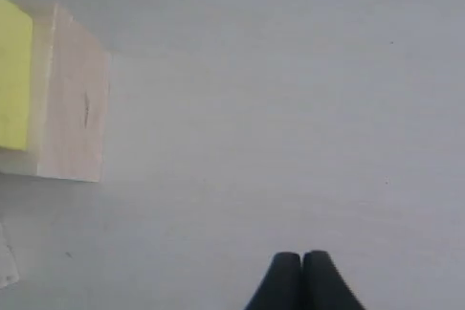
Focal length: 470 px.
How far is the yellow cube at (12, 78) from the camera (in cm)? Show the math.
Physical size ≈ 5.9 cm
Opposite edges: (12, 3), (12, 149)
Apparent size = 149 − 3 = 146 px
Depth = focal length × physical size ÷ apparent size = 470 × 5.9 ÷ 146 = 19.0 cm
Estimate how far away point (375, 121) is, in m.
0.301
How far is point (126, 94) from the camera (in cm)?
28.9
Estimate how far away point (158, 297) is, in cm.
28.2
